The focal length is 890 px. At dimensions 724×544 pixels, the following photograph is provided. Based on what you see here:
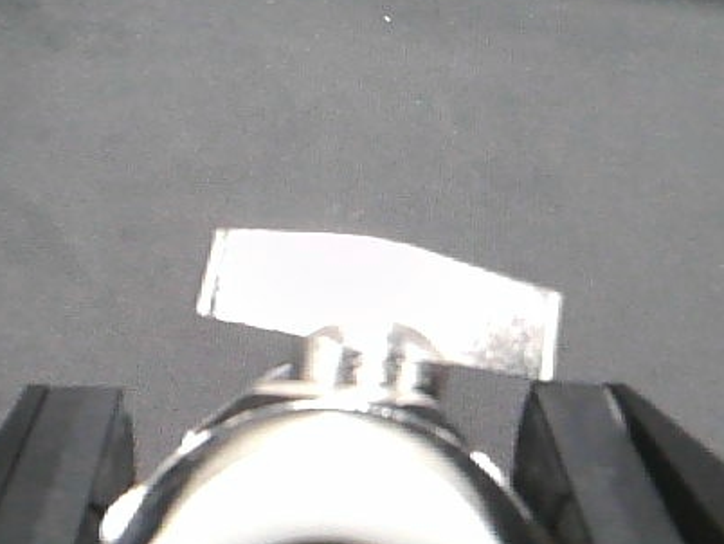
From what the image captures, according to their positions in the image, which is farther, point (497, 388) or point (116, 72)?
point (116, 72)

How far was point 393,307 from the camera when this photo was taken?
161 millimetres

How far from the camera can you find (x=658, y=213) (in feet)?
2.077

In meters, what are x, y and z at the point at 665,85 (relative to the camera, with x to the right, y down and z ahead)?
(0.238, -0.147, 0.704)

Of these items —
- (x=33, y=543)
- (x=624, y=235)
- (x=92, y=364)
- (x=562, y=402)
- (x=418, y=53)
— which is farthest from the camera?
(x=418, y=53)

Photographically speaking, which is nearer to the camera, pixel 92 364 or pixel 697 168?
pixel 92 364

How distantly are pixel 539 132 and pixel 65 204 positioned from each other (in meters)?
0.341

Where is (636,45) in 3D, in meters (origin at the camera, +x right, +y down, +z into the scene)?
(0.224, -0.185, 0.730)

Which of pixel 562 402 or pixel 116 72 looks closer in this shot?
pixel 562 402

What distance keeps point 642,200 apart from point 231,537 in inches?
23.45

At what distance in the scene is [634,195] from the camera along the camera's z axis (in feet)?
2.097

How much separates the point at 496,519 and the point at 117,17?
68.9cm

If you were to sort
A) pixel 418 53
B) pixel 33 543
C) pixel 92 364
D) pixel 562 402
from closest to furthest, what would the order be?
1. pixel 33 543
2. pixel 562 402
3. pixel 92 364
4. pixel 418 53

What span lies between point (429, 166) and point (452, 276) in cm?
46.7

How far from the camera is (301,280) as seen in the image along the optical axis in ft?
0.554

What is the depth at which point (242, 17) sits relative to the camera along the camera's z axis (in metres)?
0.720

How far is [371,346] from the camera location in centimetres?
13.9

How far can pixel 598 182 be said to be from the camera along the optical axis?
2.077ft

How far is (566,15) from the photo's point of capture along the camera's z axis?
0.749 meters

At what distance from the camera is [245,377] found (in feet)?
1.684

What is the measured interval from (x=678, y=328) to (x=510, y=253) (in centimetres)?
11.2

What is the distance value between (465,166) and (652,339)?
0.170m

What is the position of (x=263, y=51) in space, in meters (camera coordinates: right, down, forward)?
(-0.078, -0.176, 0.695)
